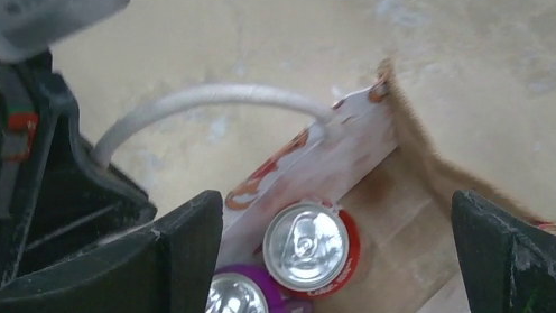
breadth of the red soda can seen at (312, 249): 0.062 m
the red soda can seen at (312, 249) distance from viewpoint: 0.273 m
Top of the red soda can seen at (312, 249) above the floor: 0.116 m
